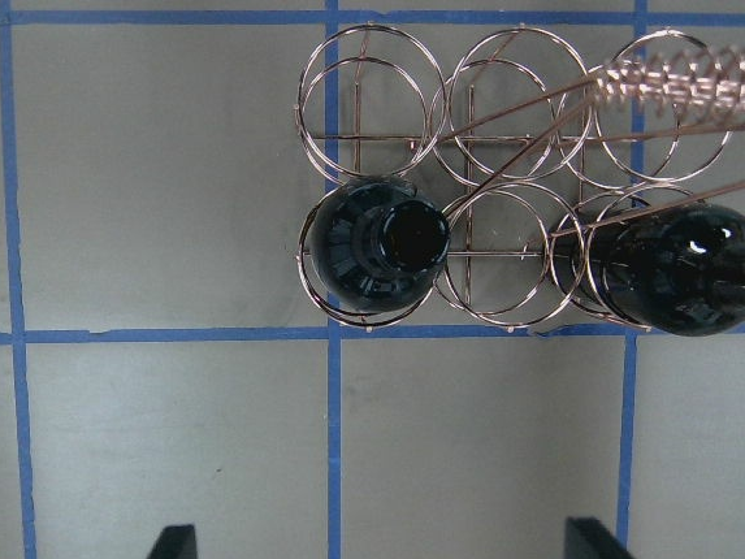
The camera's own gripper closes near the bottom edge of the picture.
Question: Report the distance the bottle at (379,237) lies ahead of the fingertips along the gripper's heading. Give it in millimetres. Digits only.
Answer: 63

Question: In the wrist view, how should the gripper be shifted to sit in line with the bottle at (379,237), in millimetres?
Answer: 5 right / 80 up

